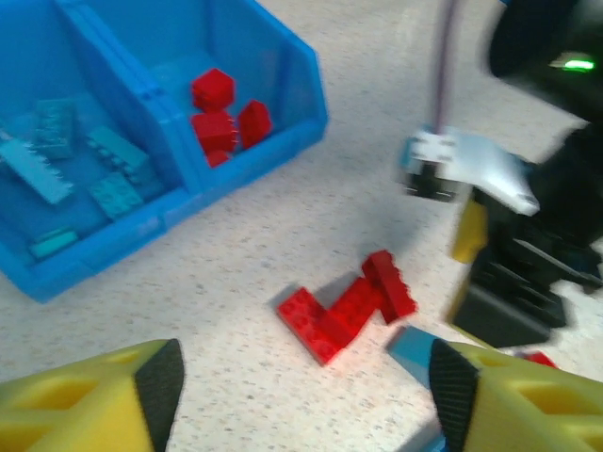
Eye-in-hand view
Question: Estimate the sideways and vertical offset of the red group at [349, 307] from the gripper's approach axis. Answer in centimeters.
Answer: 3.5 centimetres right, then 12.6 centimetres down

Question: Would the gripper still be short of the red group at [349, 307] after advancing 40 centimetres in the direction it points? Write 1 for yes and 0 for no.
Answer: 0

